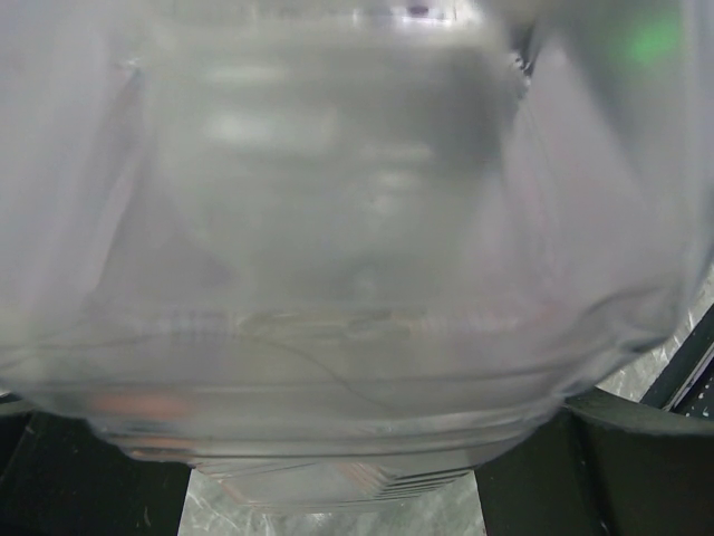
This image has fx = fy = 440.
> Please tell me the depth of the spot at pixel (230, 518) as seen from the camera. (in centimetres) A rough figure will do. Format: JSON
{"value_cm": 25}
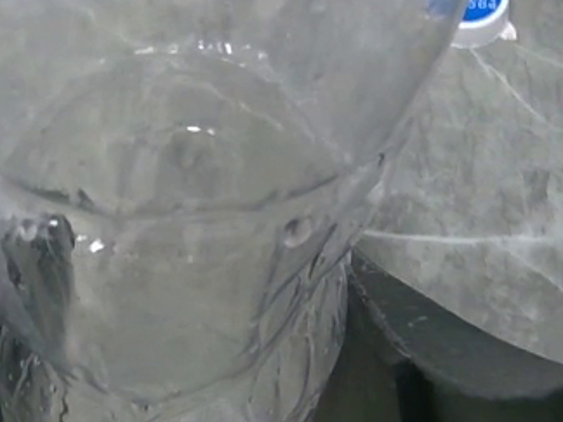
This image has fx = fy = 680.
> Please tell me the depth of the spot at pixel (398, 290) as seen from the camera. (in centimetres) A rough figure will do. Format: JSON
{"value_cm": 11}
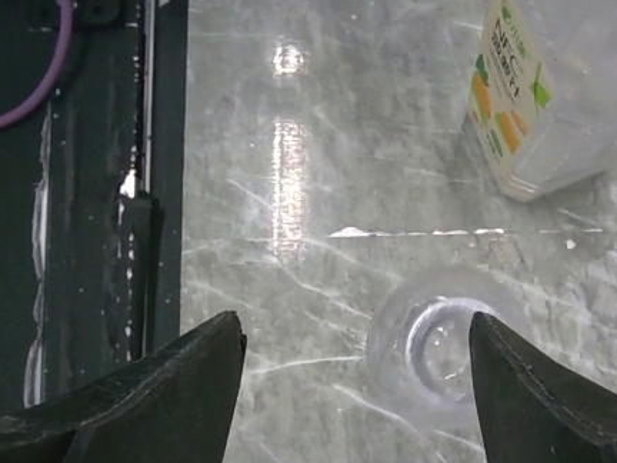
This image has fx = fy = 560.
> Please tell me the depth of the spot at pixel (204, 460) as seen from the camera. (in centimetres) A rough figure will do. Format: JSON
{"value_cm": 12}
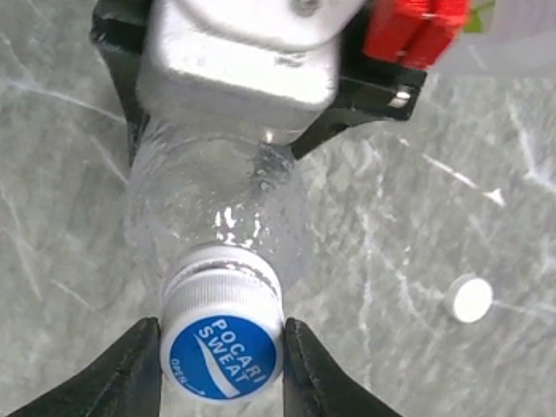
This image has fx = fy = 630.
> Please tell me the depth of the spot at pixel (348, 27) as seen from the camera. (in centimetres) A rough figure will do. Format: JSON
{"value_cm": 14}
